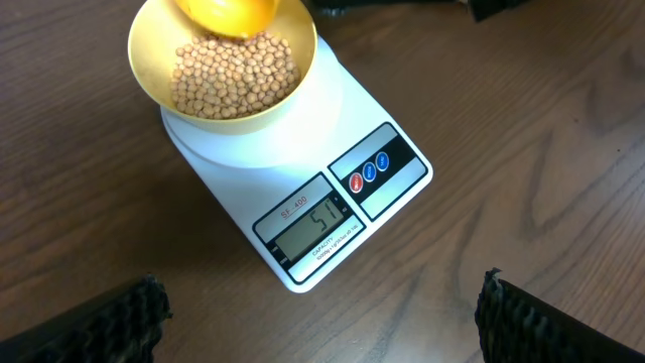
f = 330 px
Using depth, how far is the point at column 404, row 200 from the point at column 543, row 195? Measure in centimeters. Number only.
13.6

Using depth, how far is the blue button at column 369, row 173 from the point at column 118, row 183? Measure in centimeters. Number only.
19.8

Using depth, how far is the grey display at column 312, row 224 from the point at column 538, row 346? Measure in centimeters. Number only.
18.1

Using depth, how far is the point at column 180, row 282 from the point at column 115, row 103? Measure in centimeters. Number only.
16.3

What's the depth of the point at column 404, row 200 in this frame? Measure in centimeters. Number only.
26.3

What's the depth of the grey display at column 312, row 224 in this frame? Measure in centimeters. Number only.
24.4

